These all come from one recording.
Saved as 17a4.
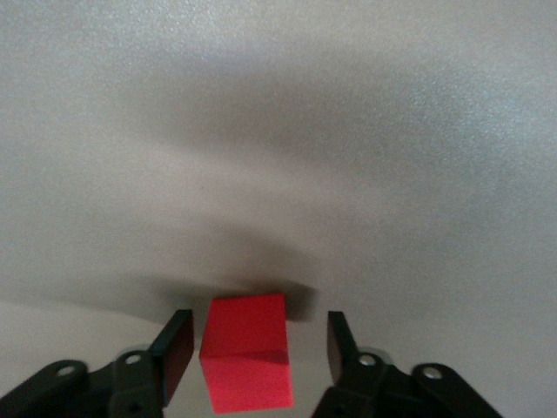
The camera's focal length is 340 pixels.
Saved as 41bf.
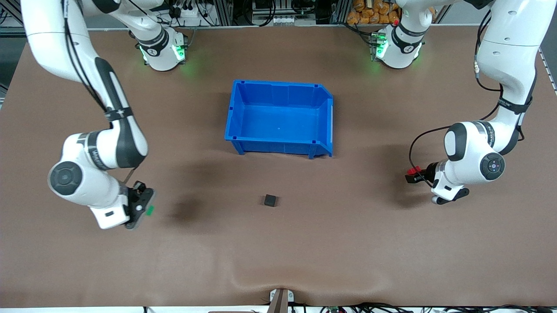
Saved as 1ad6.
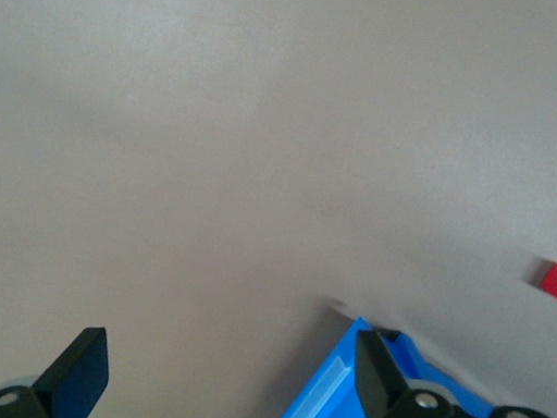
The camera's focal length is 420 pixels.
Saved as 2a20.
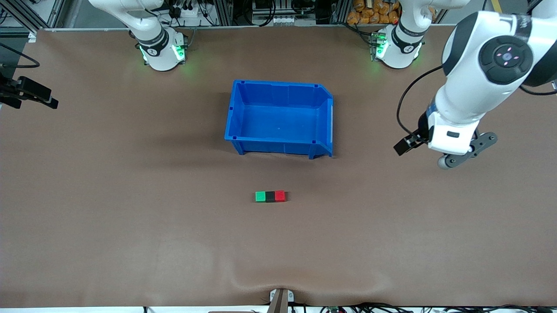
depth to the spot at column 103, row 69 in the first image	119 mm
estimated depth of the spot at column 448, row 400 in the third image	111 mm
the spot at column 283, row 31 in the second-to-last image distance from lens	464 mm
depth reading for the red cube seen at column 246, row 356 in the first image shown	126 mm
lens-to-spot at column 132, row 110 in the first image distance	125 mm
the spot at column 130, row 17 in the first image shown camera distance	114 mm
